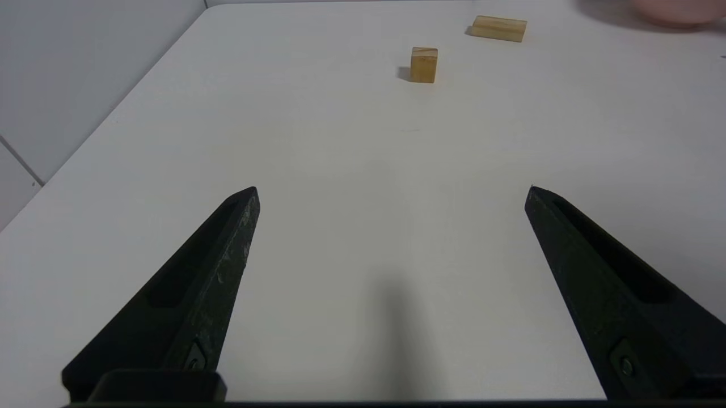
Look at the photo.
**Camera-to-spot at (236, 219) range (millimeters)? A rough figure will do. Reply in plain English.**
The distance between the camera and the spot at (236, 219) comes out to 103 mm.

**Who's closer to the camera, the spot at (236, 97) or the spot at (633, 266)? Reply in plain English.**
Out of the spot at (236, 97) and the spot at (633, 266), closest to the camera is the spot at (633, 266).

**what's the real distance the spot at (283, 171) to the spot at (633, 266)
Measure in millimeters. A rough figure will do. Reply in plain English.**
From the spot at (283, 171) to the spot at (633, 266) it is 228 mm.

**what depth is the spot at (402, 94) at
Measure in millimeters. A rough figure will do. Reply in plain English.**
The image puts the spot at (402, 94) at a depth of 349 mm.

**Which is farther out, the spot at (261, 357) or the spot at (283, 171)? Reply in plain English.**
In this photo, of the spot at (261, 357) and the spot at (283, 171), the more distant one is the spot at (283, 171).

